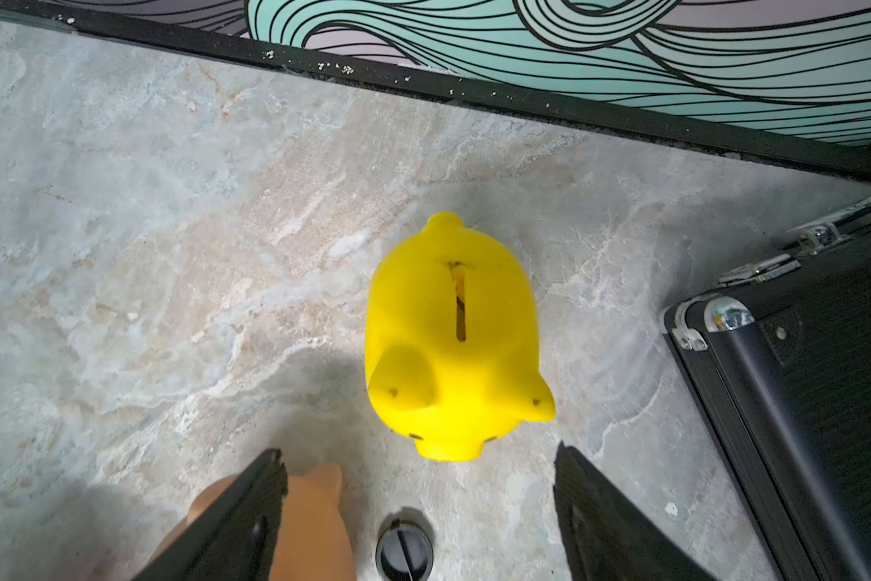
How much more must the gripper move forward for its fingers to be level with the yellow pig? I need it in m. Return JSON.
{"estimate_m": 0.064}

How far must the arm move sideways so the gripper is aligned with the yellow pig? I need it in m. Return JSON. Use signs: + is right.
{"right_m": 0.018}

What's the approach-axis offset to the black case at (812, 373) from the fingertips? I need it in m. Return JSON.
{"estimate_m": 0.086}

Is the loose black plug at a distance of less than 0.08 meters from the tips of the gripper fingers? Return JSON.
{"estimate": false}

